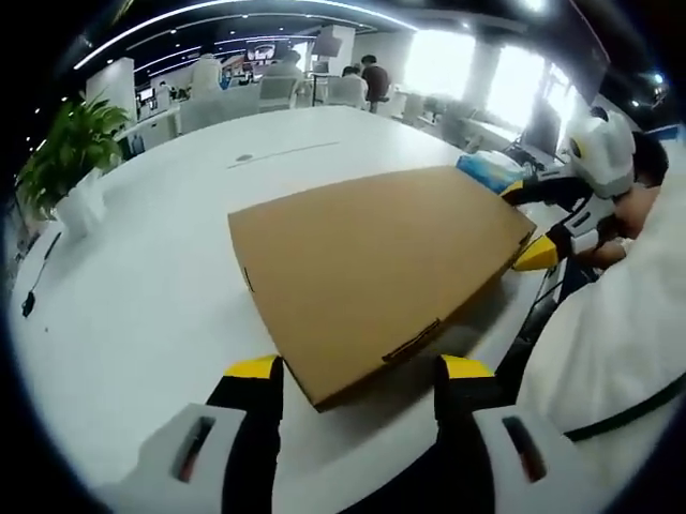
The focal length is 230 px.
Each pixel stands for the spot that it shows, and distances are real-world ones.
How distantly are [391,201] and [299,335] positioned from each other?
0.14 m

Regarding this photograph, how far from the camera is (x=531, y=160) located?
531 millimetres

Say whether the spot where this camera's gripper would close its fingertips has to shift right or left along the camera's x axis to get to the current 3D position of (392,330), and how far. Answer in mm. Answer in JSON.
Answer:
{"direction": "right", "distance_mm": 22}

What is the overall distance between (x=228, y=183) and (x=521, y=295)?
533 millimetres

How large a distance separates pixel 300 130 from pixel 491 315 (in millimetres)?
705

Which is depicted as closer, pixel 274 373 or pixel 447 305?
pixel 274 373

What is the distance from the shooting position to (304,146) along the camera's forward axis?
517 mm

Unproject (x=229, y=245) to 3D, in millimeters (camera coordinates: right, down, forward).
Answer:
(-163, -19, 265)

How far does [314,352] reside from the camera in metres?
0.10

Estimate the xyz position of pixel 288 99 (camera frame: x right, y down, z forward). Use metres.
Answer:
(-0.730, -1.788, 1.966)

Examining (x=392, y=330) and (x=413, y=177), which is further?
(x=413, y=177)

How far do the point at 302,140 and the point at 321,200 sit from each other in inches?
18.59

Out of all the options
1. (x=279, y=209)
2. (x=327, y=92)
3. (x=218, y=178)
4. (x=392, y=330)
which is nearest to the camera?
(x=392, y=330)

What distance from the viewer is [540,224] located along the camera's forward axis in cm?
42.1

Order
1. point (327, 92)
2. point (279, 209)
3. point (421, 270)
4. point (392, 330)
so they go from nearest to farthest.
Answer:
point (392, 330) < point (421, 270) < point (279, 209) < point (327, 92)

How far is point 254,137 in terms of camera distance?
563mm

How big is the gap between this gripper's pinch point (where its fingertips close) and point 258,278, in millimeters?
67

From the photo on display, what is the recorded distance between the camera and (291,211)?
0.17 metres

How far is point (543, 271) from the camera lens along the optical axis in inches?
11.94

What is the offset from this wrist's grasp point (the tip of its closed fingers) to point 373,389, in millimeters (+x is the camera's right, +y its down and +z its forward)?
(19, 60, 48)

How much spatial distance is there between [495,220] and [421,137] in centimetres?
66.3

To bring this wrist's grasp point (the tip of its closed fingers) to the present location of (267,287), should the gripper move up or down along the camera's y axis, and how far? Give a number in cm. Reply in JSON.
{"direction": "up", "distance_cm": 3.5}

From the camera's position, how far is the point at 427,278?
0.14 m

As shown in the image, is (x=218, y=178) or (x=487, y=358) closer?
(x=487, y=358)

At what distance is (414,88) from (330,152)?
4741 millimetres

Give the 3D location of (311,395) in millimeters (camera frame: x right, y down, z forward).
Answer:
(-19, 60, 86)

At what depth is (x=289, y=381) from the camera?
0.17 m
